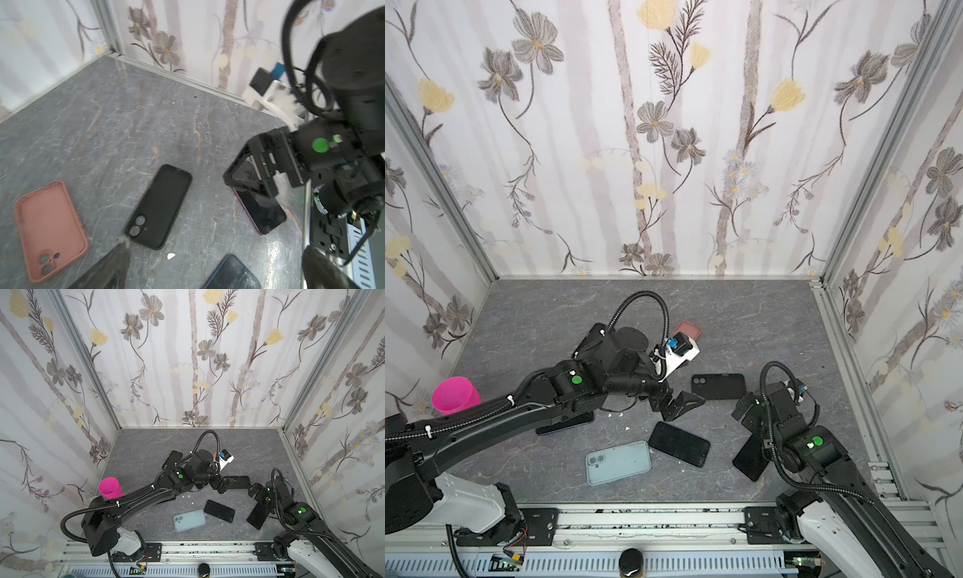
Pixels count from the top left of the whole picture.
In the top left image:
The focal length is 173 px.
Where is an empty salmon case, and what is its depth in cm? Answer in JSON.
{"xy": [50, 230], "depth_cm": 29.2}
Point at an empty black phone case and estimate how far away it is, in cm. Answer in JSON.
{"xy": [159, 206], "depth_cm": 33.8}
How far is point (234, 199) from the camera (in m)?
0.37
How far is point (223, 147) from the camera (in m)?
0.44
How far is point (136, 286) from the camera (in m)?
0.27
